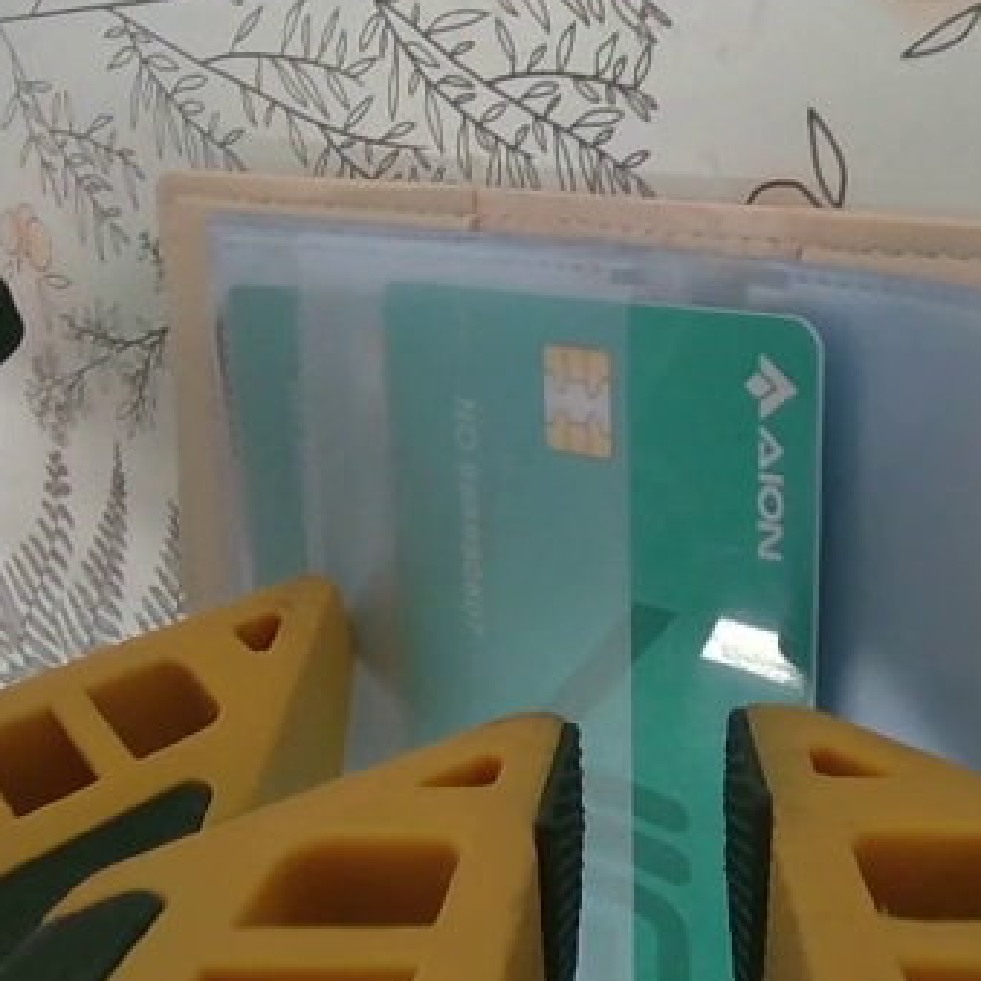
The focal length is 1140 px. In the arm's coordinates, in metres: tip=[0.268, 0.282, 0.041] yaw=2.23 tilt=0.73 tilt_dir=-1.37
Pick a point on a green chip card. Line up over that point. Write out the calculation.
Green chip card: at (591, 499)
Where the gripper would land: (779, 686)
Error right in the picture ≈ -0.022 m
Error up in the picture ≈ 0.014 m
Picture right, in the arm's axes = (cos(yaw), sin(yaw)) = (cos(2.23), sin(2.23)) = (-0.612, 0.790)
Picture up, in the arm's axes = (-sin(yaw), cos(yaw)) = (-0.790, -0.612)
Move = error right × picture right + error up × picture up = -0.022 × (-0.612, 0.790) + 0.014 × (-0.790, -0.612) = (0.002, -0.026) m
Goal = tip + move = (0.268, 0.282) + (0.002, -0.026) = (0.270, 0.256) m
Length of the move = √(0.002² + (-0.026)²) = 0.026 m
Already lined up (within 0.02 m)? 0.026 ≥ 0.02, so no
